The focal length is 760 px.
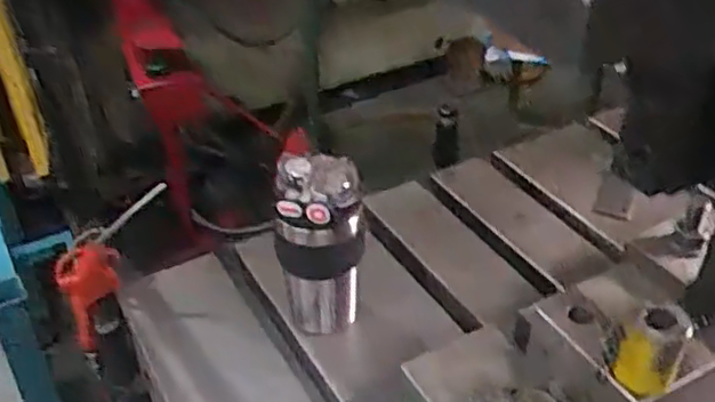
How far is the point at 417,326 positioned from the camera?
0.724m

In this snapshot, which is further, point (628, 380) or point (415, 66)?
point (415, 66)

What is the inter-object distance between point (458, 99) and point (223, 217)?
74.6cm

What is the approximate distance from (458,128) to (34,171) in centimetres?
151.3

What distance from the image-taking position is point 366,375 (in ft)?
2.240

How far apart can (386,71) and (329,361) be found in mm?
1372

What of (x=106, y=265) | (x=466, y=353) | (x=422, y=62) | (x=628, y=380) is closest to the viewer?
(x=628, y=380)

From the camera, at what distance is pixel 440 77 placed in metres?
2.018

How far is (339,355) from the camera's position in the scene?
28.00 inches

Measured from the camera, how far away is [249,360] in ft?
2.318

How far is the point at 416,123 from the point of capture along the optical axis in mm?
2122

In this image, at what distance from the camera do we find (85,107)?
6.836ft

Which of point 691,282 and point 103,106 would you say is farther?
point 103,106

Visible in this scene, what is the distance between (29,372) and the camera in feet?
2.726

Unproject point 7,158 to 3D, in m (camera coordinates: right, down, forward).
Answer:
(-0.344, -0.042, 0.745)

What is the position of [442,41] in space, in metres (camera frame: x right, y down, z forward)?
(0.213, -0.399, 1.900)

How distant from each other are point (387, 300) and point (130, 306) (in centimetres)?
25.9

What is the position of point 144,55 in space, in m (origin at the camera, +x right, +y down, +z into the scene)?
(-0.461, -0.315, 1.644)

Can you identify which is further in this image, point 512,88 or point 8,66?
point 512,88

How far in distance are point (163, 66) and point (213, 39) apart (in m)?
0.359

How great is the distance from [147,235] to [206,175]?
22.9 centimetres

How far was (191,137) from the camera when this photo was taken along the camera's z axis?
203.5 cm

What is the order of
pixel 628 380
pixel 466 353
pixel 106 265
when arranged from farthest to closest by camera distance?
1. pixel 106 265
2. pixel 466 353
3. pixel 628 380
